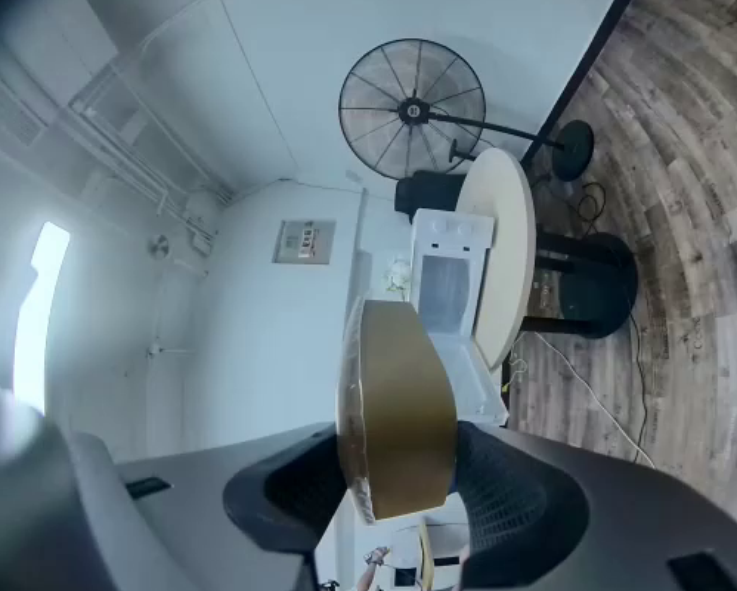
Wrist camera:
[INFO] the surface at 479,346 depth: 69.5 cm.
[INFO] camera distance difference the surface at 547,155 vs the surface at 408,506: 112.2 cm.
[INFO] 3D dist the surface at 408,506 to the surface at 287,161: 252.1 cm.
